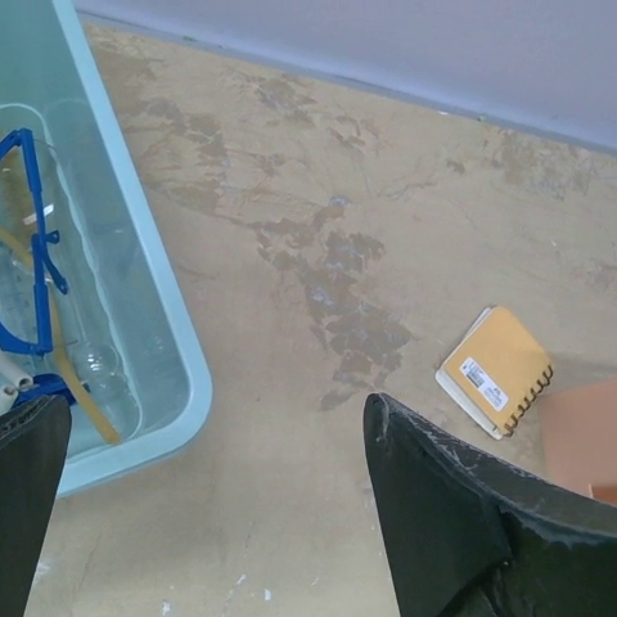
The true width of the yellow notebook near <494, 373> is 8.2 centimetres.
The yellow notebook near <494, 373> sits 49.2 centimetres from the camera.
